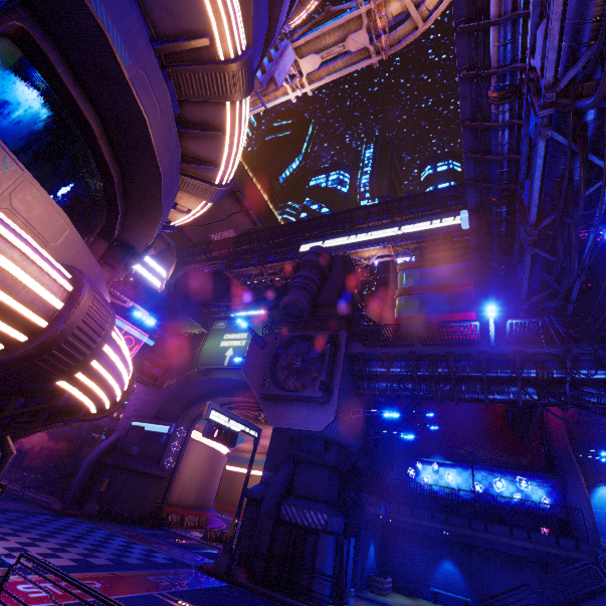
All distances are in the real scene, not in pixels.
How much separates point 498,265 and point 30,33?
840 inches

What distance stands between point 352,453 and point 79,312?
72.5 feet

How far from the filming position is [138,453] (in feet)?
93.8

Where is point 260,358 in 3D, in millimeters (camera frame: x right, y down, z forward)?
(-2897, 3794, 22079)

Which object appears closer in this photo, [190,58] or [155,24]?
[155,24]

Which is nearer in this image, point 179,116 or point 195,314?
point 179,116

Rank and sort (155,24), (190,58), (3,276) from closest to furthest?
(3,276), (155,24), (190,58)

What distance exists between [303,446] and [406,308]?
28939 mm

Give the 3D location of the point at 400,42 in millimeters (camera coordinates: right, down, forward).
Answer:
(5005, -13365, 16437)

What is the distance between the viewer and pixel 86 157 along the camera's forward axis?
4051 mm

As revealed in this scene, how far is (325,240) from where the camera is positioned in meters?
55.9

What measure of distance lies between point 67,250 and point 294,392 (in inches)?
640

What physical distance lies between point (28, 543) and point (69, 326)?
1955 centimetres

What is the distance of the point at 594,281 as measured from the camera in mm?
20547

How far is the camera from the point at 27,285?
2141 mm

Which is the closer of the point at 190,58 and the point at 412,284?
the point at 190,58

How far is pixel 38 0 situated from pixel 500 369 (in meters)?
19.8

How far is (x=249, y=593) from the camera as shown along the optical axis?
1510 centimetres

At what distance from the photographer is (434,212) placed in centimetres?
4905

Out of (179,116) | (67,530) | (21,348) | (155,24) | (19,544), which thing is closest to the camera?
(21,348)

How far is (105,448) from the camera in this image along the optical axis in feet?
96.2

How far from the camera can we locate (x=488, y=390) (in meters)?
16.1

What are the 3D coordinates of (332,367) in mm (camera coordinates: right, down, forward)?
(1711, 3780, 18929)
